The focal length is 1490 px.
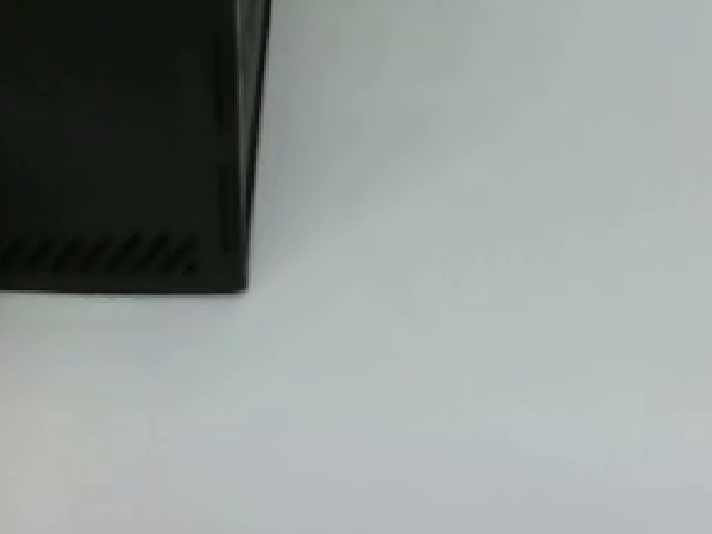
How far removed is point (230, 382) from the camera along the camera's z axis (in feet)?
1.141

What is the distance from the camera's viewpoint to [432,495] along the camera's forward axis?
0.323 metres

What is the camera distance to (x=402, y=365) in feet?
1.156

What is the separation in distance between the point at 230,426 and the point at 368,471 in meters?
0.034

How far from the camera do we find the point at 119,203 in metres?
0.350

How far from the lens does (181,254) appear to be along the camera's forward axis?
36.0 centimetres

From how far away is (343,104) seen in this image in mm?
434

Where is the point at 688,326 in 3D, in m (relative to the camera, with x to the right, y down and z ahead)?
(0.080, 0.014, 0.364)

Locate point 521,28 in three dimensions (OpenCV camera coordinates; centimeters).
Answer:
(5.1, -7.4, 46.5)

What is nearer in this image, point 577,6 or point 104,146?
point 104,146

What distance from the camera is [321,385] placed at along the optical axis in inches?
13.68

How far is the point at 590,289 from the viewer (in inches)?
14.72

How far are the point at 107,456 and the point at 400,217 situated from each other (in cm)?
10.8

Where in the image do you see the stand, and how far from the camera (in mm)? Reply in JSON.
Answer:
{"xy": [62, 148], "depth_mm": 339}

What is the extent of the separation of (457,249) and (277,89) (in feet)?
0.286

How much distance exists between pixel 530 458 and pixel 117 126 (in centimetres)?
11.9
